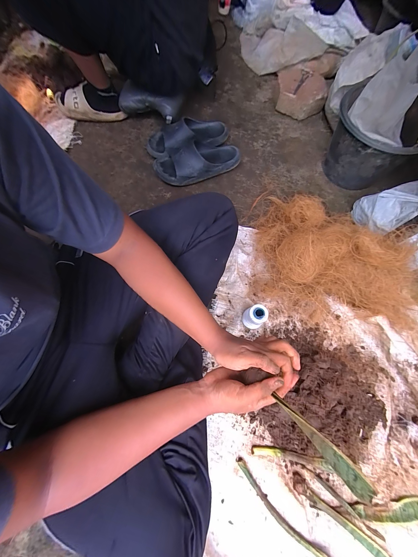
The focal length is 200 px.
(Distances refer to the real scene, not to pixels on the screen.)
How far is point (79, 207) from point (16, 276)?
11.5 cm

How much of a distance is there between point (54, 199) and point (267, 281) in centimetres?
51.9

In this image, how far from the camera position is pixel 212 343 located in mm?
373

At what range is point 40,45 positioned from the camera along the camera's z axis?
1024 millimetres

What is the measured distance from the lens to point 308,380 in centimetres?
48.7

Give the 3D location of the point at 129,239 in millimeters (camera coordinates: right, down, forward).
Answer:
(-137, -67, 354)

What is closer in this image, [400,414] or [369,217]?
[400,414]

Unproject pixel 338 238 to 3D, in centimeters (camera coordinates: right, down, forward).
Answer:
(33.6, -10.3, 53.1)

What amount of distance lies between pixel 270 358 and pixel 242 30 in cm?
158.3

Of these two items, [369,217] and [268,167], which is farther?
[268,167]

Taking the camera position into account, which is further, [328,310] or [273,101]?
[273,101]

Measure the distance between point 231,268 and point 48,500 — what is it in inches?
21.59

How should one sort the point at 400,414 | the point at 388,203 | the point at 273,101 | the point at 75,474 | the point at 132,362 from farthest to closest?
the point at 273,101 > the point at 388,203 > the point at 400,414 > the point at 132,362 > the point at 75,474

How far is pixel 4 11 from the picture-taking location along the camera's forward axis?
3.358ft

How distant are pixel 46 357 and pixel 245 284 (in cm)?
48.5

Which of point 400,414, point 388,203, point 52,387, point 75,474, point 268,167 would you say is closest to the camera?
point 75,474

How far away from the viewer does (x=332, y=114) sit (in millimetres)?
764

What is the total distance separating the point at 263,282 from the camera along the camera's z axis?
23.94 inches

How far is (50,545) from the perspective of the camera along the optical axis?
433 mm

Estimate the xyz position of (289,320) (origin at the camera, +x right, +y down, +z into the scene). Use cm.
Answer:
(23.0, 12.1, 58.3)

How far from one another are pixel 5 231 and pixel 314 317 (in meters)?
0.64

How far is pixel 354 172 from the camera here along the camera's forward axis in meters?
0.65

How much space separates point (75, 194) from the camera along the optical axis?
267 millimetres
